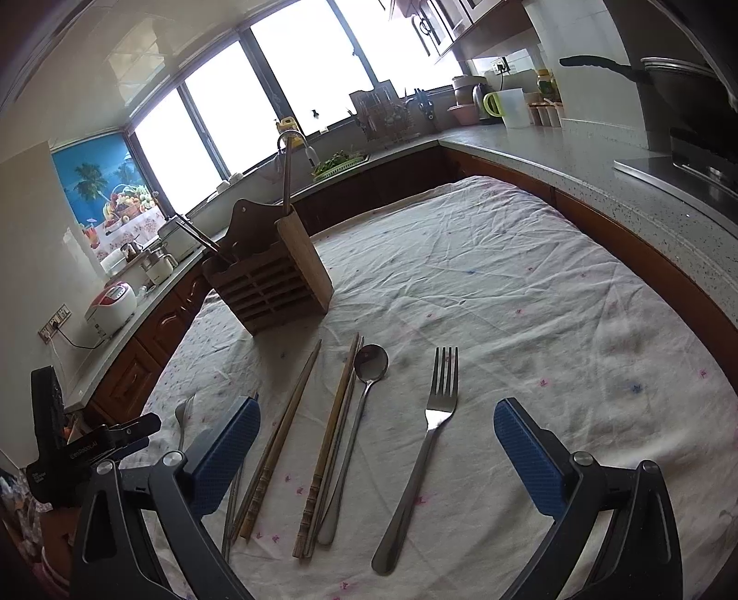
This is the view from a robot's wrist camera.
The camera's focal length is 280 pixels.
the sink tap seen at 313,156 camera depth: 151.3 cm
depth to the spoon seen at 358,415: 22.8 cm
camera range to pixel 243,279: 35.4 cm
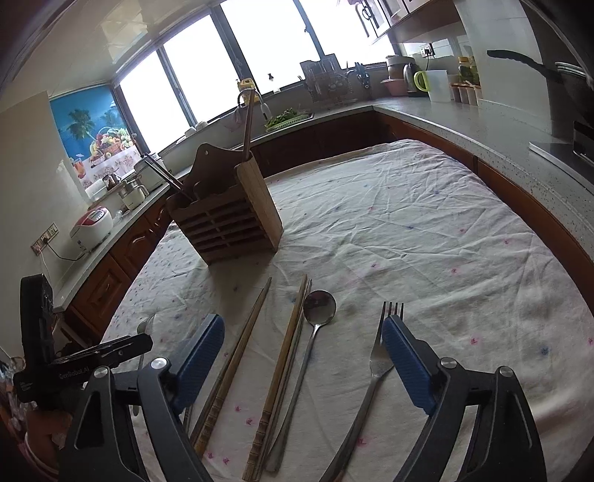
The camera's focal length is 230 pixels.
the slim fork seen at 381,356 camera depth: 17.0 cm
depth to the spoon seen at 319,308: 22.2 cm
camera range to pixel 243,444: 14.1 cm
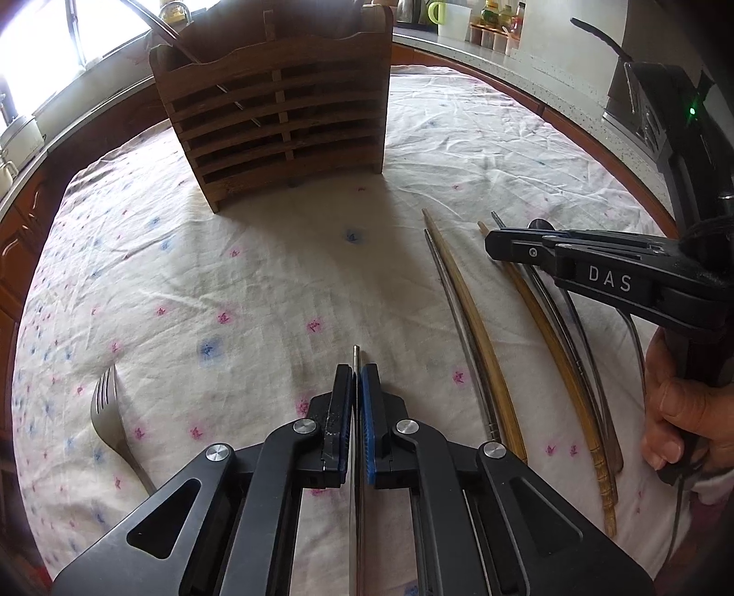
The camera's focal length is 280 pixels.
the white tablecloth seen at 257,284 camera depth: 15.6 cm
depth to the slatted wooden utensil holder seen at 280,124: 15.5 cm
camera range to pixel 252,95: 13.0 cm
